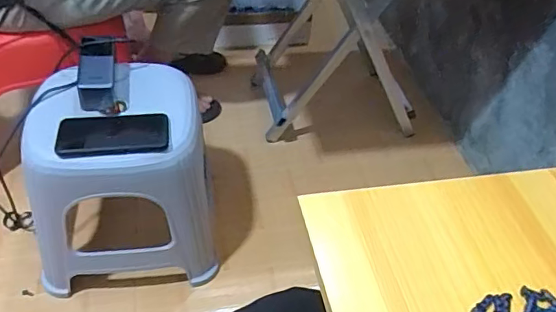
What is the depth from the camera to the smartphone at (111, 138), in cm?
73.2
